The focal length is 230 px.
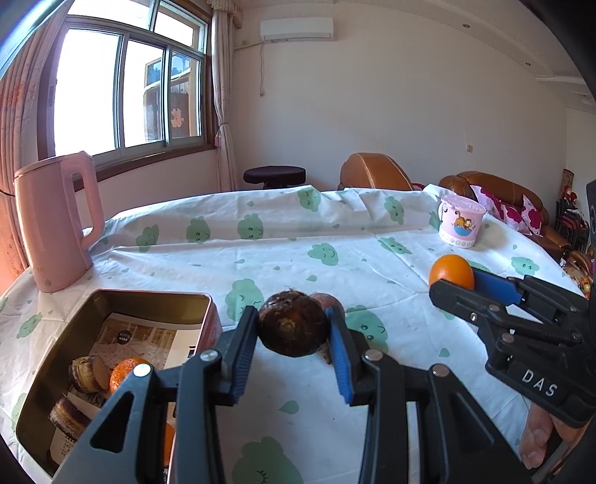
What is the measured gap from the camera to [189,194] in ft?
5.724

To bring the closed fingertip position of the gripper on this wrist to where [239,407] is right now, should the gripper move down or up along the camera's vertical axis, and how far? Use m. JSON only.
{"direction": "down", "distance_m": 0.077}

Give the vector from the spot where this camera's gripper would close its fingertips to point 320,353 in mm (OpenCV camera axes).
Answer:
(25, 51, 53)

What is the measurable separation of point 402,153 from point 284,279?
2499 mm

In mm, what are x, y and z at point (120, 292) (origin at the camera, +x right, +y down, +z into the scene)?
(-172, 38, 180)

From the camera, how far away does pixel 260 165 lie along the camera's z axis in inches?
94.32

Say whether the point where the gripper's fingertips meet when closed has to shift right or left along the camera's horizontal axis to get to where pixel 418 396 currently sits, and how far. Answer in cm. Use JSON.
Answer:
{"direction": "right", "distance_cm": 4.5}

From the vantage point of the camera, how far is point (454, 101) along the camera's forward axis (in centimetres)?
166.1

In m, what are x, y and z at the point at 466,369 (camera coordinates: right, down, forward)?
(0.163, 0.107, 0.145)

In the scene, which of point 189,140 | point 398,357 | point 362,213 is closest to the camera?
point 398,357

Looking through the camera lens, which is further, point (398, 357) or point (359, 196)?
point (359, 196)

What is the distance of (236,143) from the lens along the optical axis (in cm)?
228.5

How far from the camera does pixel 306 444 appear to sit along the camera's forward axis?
0.368 feet

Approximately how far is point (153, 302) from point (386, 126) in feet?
8.485

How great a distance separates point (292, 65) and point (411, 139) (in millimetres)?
1527

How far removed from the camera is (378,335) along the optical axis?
199 millimetres

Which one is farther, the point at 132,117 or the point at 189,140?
the point at 189,140

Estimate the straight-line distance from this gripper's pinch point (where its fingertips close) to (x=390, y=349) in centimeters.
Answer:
11.7

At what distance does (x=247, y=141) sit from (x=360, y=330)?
252.3 centimetres

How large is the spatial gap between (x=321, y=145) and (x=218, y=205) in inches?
86.14

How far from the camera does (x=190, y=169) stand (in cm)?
171.6

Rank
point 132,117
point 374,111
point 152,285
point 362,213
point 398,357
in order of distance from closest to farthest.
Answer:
point 398,357 → point 152,285 → point 362,213 → point 132,117 → point 374,111

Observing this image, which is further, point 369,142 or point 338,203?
point 369,142

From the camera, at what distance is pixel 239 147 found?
2307 millimetres

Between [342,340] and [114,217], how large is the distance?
1.571 ft

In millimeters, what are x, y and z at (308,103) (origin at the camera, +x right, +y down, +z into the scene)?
(179, -1604, 2024)

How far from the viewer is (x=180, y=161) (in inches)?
61.62
